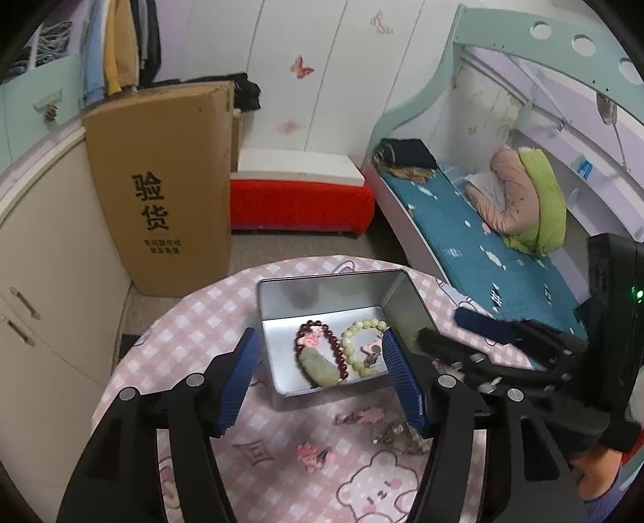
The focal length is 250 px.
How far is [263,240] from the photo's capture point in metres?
1.324

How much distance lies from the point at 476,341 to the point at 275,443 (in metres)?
0.275

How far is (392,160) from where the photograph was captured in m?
1.196

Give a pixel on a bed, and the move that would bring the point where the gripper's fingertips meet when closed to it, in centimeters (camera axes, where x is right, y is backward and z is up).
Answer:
[483,241], offset (80.1, -92.6, 17.4)

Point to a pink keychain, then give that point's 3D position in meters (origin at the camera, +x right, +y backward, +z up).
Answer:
[360,416], at (0.034, -0.195, -0.132)

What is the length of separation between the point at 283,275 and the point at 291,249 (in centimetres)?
105.1

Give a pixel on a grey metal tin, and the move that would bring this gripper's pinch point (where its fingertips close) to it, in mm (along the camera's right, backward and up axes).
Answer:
(330, 278), offset (6, -84, 28)

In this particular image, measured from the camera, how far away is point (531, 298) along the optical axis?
2.829 feet

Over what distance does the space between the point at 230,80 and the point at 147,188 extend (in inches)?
21.78

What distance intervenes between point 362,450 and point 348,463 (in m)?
0.017

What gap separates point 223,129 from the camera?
642mm

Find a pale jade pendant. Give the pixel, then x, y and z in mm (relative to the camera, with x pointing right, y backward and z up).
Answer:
(318,368), at (-4, -205, -86)

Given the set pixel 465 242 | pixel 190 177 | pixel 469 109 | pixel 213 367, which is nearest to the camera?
pixel 213 367

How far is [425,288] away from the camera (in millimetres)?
325

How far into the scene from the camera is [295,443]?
0.171 meters

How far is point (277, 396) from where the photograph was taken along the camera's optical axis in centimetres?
14.6

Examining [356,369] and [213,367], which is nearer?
[213,367]

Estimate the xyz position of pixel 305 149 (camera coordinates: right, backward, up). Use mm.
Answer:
(-105, -1350, 715)

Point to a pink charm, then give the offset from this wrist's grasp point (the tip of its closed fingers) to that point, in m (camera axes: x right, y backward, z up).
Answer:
(314, 457), offset (-0.007, -0.035, -0.122)

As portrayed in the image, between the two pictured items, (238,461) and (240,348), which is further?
(238,461)

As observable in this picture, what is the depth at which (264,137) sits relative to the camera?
1.239 meters

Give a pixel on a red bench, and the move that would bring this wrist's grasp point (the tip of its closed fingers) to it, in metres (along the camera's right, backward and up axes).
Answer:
[298, 201], offset (-0.123, -1.062, 0.370)

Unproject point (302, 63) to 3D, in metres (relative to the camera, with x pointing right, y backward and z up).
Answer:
(-0.110, -0.947, 1.055)
